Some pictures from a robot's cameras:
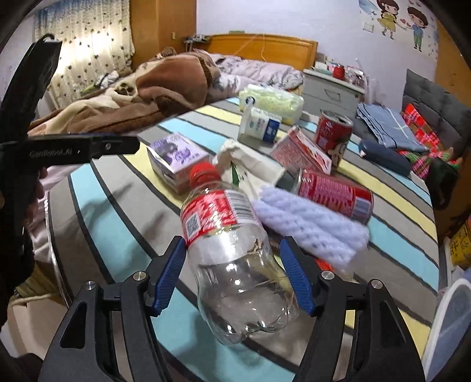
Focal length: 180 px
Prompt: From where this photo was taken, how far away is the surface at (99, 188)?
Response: ~20.8 cm

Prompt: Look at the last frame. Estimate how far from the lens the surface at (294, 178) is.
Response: ~21.4 cm

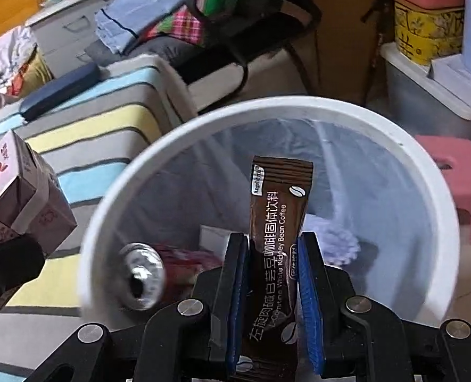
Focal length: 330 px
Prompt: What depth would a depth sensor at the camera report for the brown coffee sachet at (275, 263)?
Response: ~11.4 cm

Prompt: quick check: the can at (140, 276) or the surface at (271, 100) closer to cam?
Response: the can at (140, 276)

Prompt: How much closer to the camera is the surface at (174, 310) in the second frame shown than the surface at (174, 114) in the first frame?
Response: 51.3 cm

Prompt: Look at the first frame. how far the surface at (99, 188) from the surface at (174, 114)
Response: ~47.6 cm

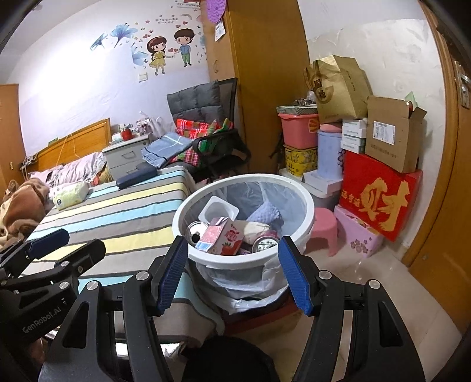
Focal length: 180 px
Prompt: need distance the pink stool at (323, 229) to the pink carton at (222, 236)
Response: ~62.0 cm

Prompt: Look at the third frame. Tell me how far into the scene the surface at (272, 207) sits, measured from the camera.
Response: ~38.1 cm

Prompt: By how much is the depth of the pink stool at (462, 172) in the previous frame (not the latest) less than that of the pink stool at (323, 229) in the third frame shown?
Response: 13.4 cm

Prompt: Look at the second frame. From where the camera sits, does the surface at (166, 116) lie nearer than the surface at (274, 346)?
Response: nope

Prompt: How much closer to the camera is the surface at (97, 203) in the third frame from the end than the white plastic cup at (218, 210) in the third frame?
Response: 15.8 cm

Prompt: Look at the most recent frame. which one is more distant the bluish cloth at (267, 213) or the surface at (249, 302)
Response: the bluish cloth at (267, 213)

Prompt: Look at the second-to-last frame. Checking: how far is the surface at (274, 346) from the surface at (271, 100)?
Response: ~20.1 cm

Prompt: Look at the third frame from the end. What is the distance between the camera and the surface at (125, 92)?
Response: ~66.8 cm

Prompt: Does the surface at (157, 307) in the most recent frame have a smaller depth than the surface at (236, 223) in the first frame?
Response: yep

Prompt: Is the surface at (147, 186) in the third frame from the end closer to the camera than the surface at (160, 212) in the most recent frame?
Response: yep

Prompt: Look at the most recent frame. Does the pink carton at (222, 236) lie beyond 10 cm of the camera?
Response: yep

